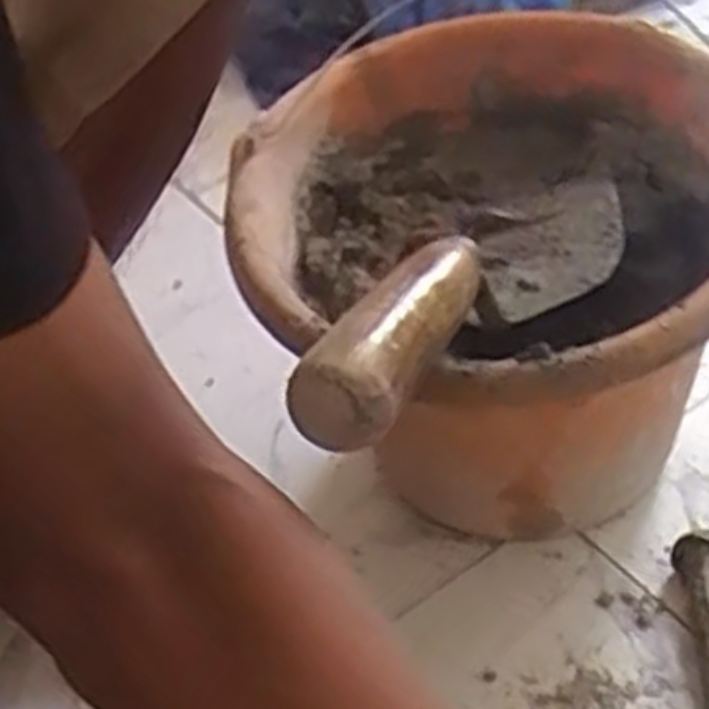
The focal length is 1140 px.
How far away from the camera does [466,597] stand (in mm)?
524

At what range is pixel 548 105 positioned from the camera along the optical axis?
59.6cm

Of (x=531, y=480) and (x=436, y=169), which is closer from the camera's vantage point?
(x=531, y=480)

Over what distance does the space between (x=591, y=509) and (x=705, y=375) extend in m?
0.126

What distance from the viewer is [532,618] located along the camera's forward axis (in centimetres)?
51.5

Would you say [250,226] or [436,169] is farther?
[436,169]

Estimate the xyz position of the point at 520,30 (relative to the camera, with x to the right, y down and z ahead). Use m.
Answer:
(0.082, -0.158, 0.569)

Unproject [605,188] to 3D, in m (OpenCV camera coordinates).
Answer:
(0.119, -0.078, 0.538)

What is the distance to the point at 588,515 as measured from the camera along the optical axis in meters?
0.538

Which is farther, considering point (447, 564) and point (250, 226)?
point (447, 564)

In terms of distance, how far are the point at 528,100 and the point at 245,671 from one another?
389mm

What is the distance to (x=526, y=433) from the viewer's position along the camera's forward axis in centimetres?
44.6

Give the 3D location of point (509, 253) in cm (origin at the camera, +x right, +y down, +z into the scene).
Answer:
(7.1, -4.6, 52.2)

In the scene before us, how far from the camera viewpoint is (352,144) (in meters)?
0.571

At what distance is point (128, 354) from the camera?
11.92 inches

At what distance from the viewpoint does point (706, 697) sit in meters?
0.468

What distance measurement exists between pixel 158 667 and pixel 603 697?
24.5 centimetres

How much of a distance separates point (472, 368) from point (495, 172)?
0.654 feet

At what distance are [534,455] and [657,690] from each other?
123mm

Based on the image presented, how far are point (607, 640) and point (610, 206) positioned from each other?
0.659ft

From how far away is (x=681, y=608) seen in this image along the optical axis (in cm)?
50.8
